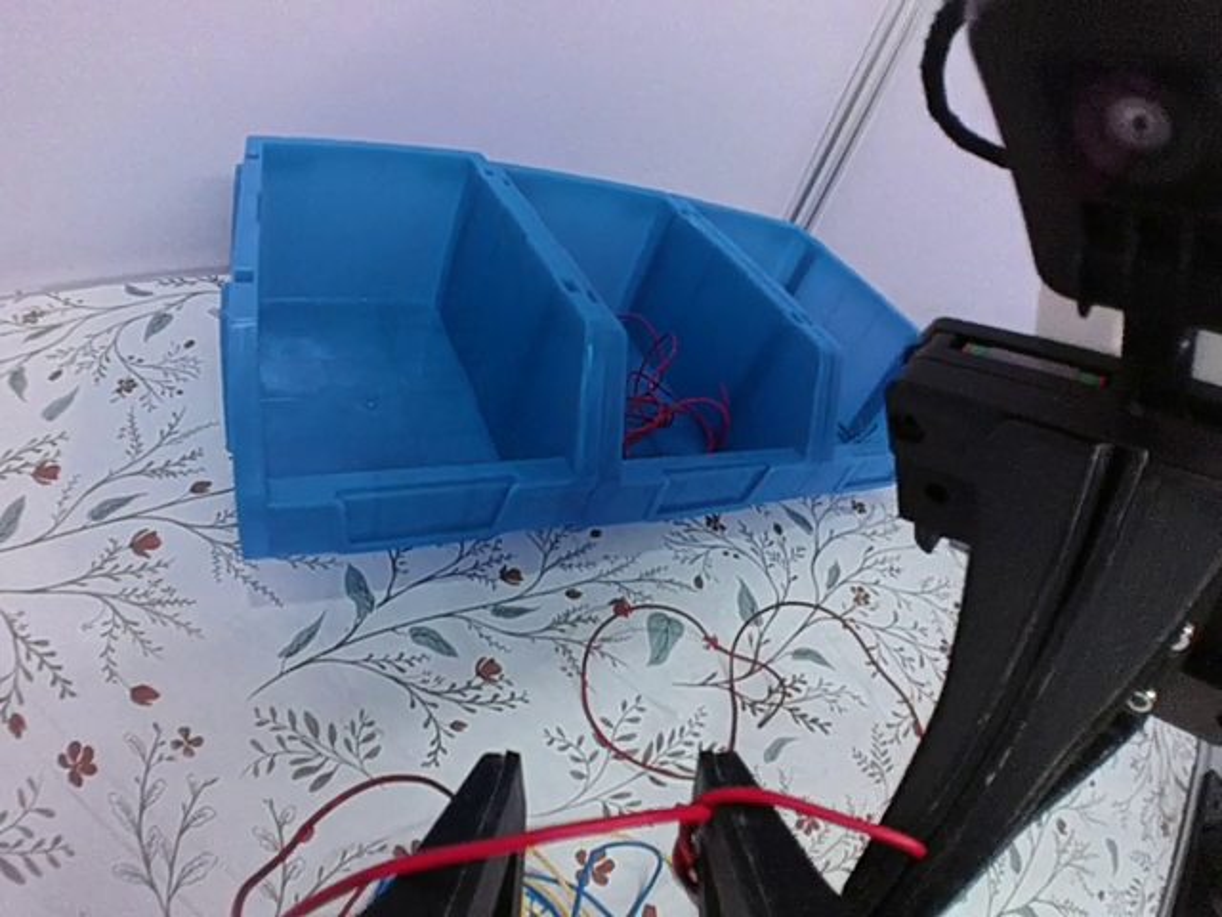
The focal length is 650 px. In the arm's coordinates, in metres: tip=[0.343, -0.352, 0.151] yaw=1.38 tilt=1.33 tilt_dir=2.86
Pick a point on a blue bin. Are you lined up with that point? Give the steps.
Blue bin: pixel (430, 354)
Where the gripper would land if lowered vertically: (457, 908)
Offset right in the picture ≈ -0.067 m
Offset up in the picture ≈ 0.302 m
Picture right, in the arm's axes = (cos(yaw), sin(yaw)) = (cos(1.38), sin(1.38)) = (0.190, 0.982)
Picture up, in the arm's axes = (-sin(yaw), cos(yaw)) = (-0.982, 0.190)
Move = offset right × picture right + offset up × picture up = -0.067 × (0.190, 0.982) + 0.302 × (-0.982, 0.190) = (-0.309, -0.008) m
Goal = tip + move = (0.343, -0.352) + (-0.309, -0.008) = (0.034, -0.360) m
Length of the move = √((-0.309)² + (-0.008)²) = 0.309 m
Lined up (within 0.02 m)? 0.309 ≥ 0.02, so no
